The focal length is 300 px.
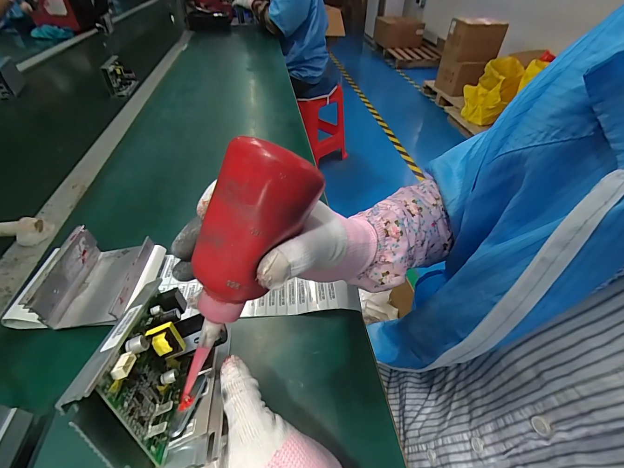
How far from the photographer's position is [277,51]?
1558 mm

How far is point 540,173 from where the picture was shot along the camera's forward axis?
20.9cm

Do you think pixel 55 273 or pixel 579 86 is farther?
pixel 55 273

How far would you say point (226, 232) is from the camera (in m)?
0.169

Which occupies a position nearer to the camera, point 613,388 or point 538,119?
point 613,388

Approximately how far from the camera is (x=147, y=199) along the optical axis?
1.669ft

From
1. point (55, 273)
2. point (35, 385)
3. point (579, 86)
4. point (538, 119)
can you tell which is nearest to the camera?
point (579, 86)

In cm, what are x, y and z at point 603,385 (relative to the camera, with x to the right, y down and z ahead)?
(16.0, 8.4, 16.6)

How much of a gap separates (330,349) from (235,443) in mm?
150

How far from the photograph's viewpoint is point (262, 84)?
109.6cm

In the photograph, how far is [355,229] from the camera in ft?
0.827

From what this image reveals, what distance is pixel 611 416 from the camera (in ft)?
0.537

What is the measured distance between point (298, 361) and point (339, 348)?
0.044m

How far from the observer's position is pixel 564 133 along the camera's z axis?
194mm

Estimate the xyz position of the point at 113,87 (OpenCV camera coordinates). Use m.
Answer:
(-0.583, -0.427, 0.884)

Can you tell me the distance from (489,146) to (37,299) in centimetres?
45.6

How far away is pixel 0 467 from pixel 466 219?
42.6 centimetres

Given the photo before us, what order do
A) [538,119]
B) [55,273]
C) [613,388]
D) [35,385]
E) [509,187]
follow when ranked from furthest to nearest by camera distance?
[55,273], [35,385], [509,187], [538,119], [613,388]

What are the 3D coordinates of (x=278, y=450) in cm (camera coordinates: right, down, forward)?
(-2.0, 12.9, 18.0)

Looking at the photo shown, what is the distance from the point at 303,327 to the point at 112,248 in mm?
280

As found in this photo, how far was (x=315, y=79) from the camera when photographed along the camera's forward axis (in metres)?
1.746

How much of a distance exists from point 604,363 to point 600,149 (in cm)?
12.7

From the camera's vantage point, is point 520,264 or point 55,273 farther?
point 55,273
